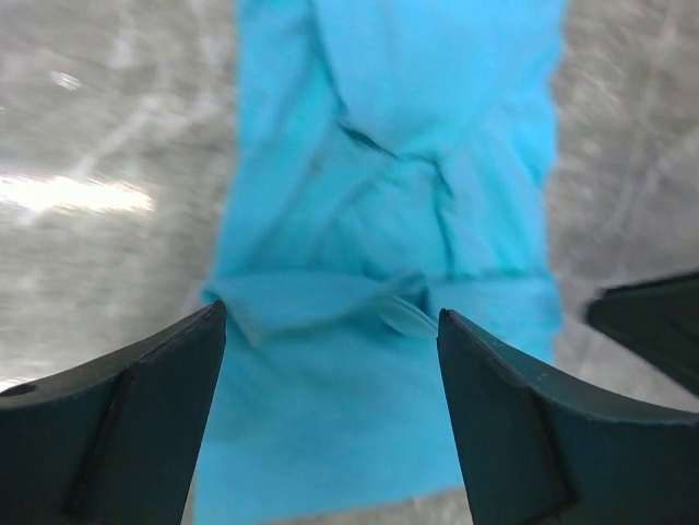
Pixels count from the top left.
Which lies at the greater depth: the shirt at <382, 218> or the spot at pixel <243, 68>? Tell me briefly.
The shirt at <382, 218> is the more distant one.
